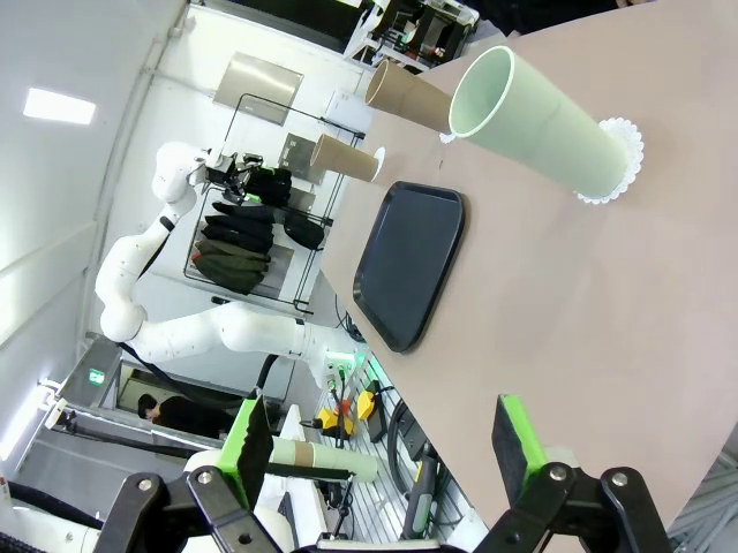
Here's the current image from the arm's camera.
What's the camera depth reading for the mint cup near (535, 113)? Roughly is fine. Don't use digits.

Twenty-eight centimetres.

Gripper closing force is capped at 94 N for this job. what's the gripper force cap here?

94 N

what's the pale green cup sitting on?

a white scalloped-edge coaster or doily

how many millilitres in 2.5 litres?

2500 ml

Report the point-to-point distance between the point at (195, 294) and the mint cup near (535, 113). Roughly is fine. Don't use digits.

Four hundred forty-three centimetres.

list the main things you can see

A green cup, two brown cups, a dark tray, a white robot arm, a clothes rack and black gripper fingers with green pads.

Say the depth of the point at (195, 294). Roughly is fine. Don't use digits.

Four hundred twenty-three centimetres.

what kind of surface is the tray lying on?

a plain beige tabletop

